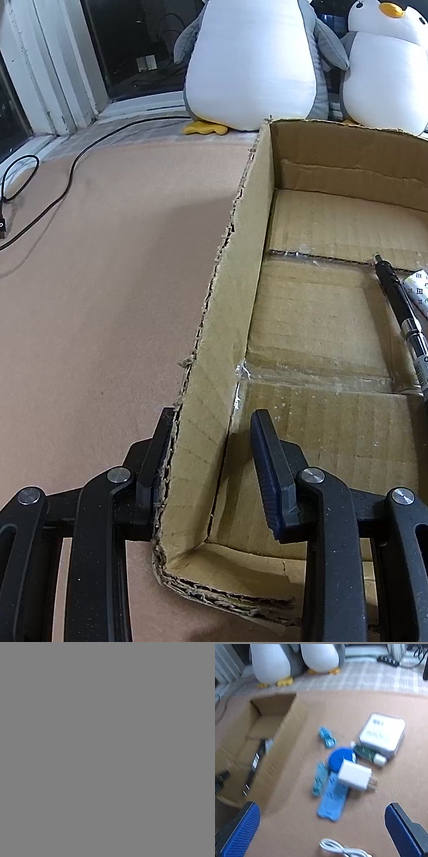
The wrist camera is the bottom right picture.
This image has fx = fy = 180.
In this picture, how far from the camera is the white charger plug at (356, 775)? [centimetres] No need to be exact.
27 centimetres.
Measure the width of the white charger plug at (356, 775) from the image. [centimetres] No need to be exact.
4 centimetres.
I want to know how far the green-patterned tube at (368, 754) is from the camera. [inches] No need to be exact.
12 inches.
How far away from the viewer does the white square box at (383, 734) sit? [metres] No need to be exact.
0.30 metres.
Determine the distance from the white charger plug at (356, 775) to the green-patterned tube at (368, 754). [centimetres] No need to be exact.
5 centimetres.
